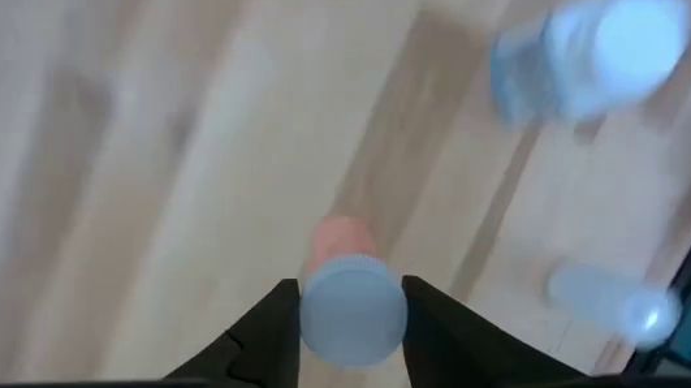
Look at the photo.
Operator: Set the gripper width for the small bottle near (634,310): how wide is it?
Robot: About 3.2 cm
